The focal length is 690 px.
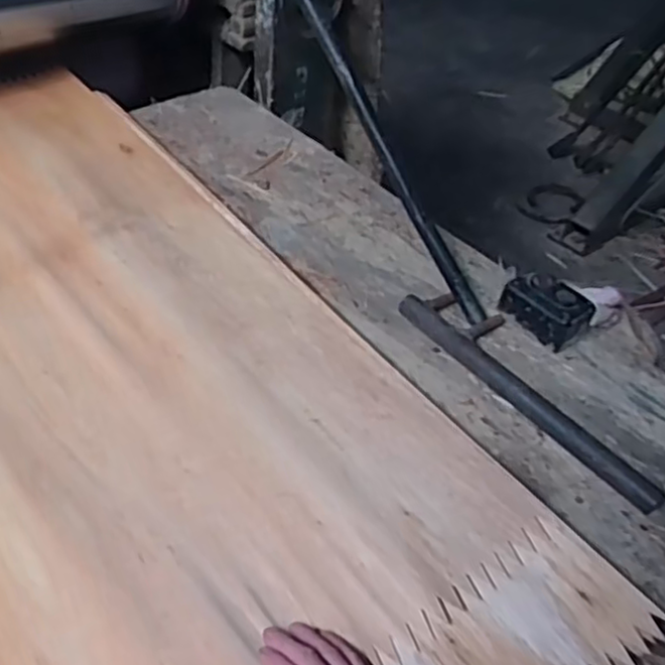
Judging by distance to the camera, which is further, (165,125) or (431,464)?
(165,125)

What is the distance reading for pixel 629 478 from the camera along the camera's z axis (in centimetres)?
83.7

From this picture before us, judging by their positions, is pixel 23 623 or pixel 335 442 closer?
pixel 23 623

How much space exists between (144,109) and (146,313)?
24.08 inches

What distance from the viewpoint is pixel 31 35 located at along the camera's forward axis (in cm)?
118.7

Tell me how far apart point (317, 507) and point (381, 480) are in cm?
7.8

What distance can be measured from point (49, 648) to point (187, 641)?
12.2 cm

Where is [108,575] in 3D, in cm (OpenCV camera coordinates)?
(-21.7, 23.5, 64.0)

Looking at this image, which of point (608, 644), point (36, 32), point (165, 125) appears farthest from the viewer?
point (165, 125)

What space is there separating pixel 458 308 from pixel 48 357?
0.575 meters

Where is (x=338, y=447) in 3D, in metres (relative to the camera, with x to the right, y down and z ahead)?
(0.004, 0.132, 0.791)

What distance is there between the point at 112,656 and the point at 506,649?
360 millimetres

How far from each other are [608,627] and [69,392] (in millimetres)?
620

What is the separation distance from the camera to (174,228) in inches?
40.26

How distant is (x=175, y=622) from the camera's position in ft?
2.043

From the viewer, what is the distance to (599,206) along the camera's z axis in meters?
2.594

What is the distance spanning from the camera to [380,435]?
2.631 ft

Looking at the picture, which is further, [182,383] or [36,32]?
[36,32]

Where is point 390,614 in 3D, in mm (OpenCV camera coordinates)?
(54, 271, 668)

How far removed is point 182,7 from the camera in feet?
4.485

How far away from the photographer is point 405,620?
0.665 metres

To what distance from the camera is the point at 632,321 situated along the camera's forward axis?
1.548 metres

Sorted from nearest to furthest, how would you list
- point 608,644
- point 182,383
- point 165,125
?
point 608,644 → point 182,383 → point 165,125
